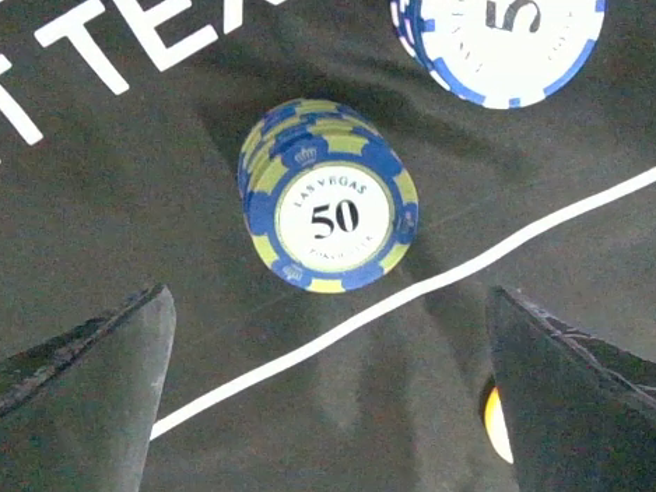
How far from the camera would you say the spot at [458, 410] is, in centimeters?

21.1 centimeters

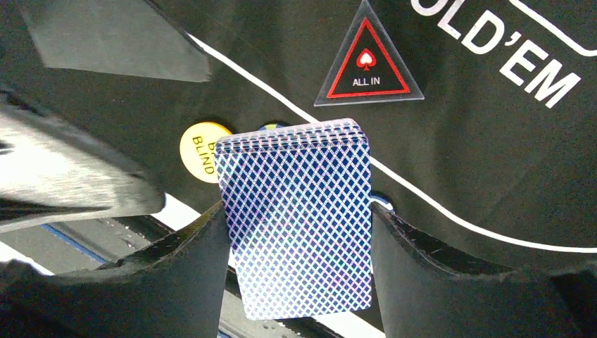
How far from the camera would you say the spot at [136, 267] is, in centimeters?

7.1 centimeters

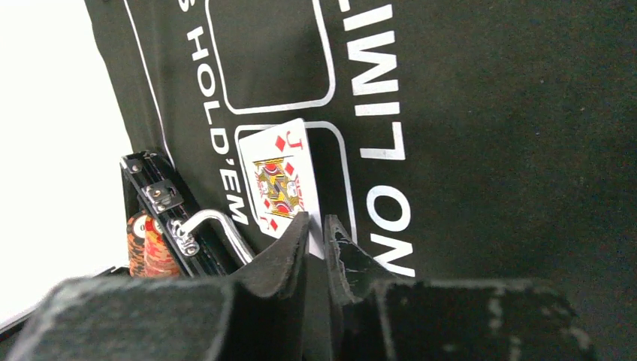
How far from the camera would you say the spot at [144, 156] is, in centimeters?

29.4 centimeters

